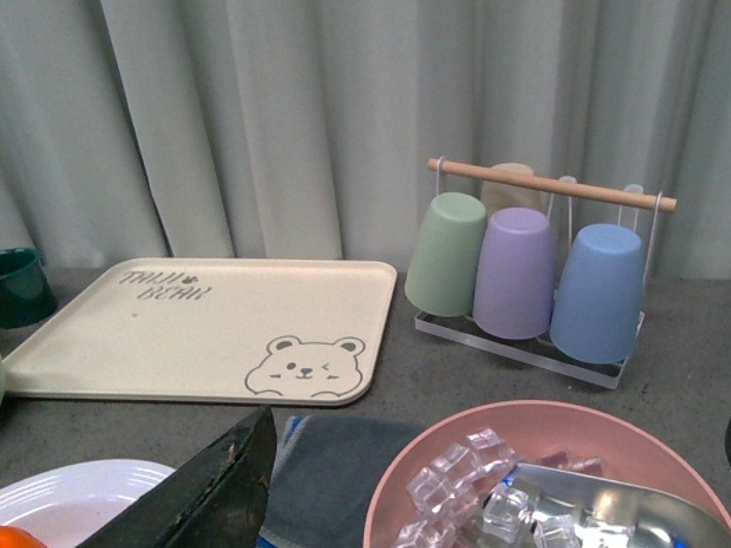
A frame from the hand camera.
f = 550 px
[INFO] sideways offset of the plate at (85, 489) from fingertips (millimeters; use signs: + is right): -272
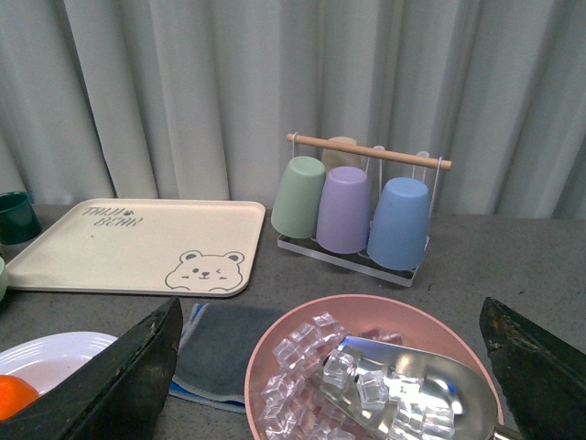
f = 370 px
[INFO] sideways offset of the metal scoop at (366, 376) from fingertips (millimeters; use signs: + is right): 55
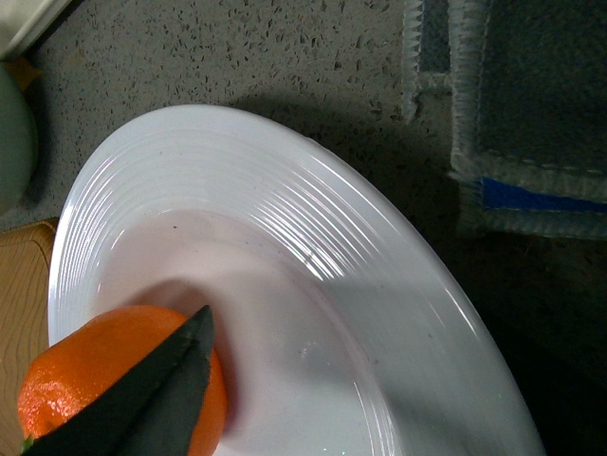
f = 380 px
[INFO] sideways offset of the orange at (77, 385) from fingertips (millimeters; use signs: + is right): -81
